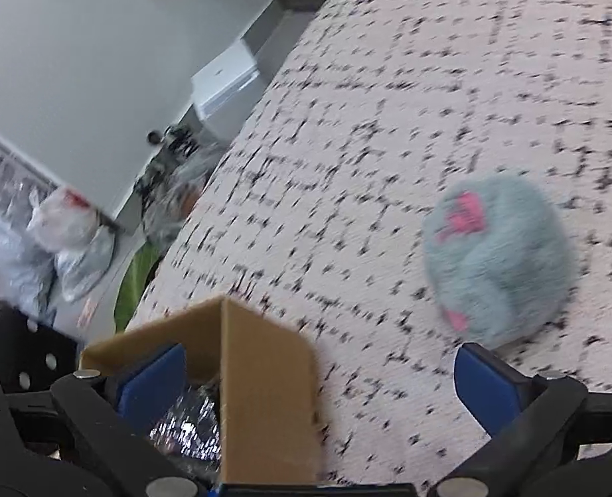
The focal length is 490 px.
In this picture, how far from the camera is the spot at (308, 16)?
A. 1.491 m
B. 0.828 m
A
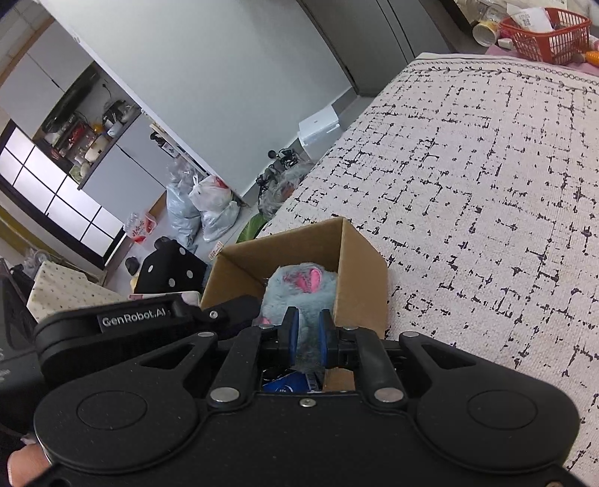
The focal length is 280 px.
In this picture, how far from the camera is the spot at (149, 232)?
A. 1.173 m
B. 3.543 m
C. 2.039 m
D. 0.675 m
C
